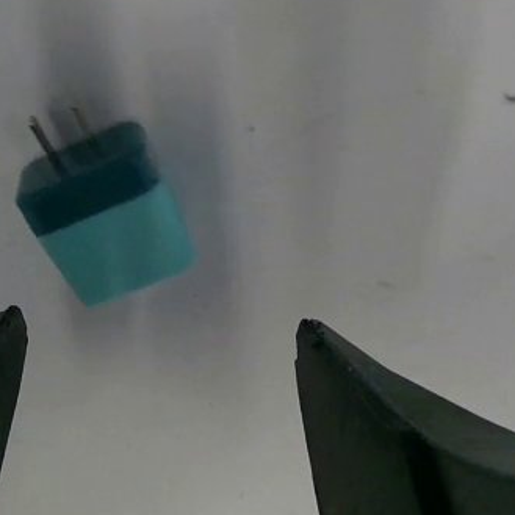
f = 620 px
* **remaining stroke from the gripper tips to the teal two-prong adapter at <105, 213>:** 0.04 m
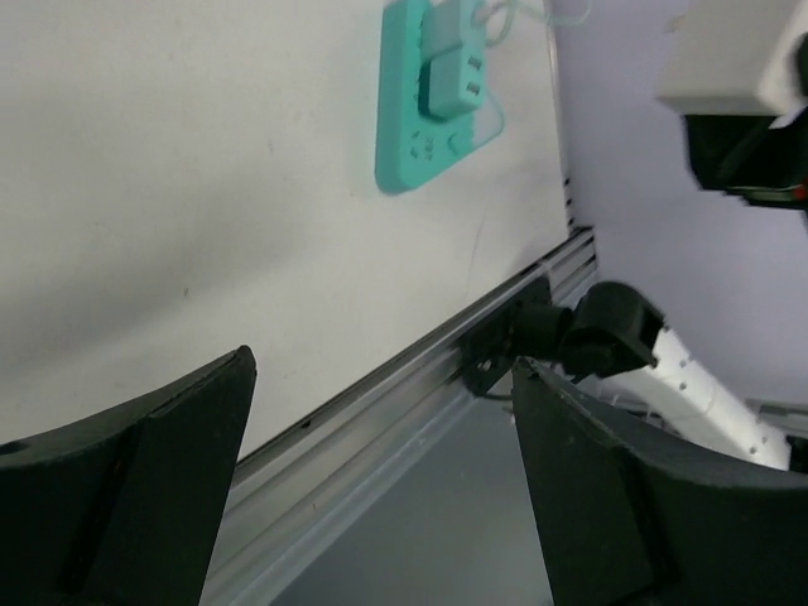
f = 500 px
* **remaining stroke from the gripper tips to the teal adapter at <448, 71>:** 0.27 m
